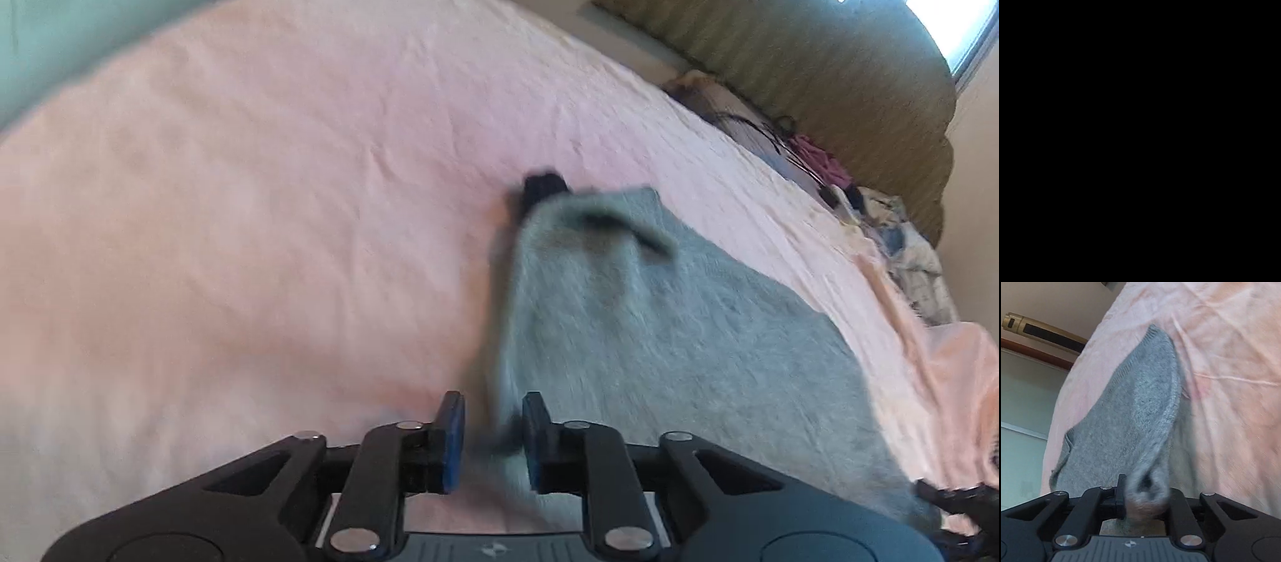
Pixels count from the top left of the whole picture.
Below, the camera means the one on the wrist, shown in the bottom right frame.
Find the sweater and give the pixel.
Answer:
[1132, 414]

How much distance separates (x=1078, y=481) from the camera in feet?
0.89

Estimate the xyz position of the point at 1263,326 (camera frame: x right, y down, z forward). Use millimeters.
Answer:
(89, -69, 124)

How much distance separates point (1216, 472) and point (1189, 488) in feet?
0.09

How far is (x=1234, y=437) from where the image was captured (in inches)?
5.12

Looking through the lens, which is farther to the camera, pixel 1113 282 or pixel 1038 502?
pixel 1113 282

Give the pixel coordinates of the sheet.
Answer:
(1260, 352)

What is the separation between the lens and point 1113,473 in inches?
8.05

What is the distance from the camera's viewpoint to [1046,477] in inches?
25.42

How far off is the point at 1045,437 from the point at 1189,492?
1136mm

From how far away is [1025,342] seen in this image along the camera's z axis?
1414 mm

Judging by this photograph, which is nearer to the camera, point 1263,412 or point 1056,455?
point 1263,412

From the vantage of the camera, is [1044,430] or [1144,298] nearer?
[1144,298]

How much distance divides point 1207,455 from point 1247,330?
0.330 ft

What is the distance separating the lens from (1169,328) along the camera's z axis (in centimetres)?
24.7

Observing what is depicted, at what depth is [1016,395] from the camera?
120.6 cm

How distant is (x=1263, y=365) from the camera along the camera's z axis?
12.1cm

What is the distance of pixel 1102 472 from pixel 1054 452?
0.48 m

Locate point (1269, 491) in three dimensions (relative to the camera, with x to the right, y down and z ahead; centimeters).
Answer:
(7.0, 3.6, 9.5)
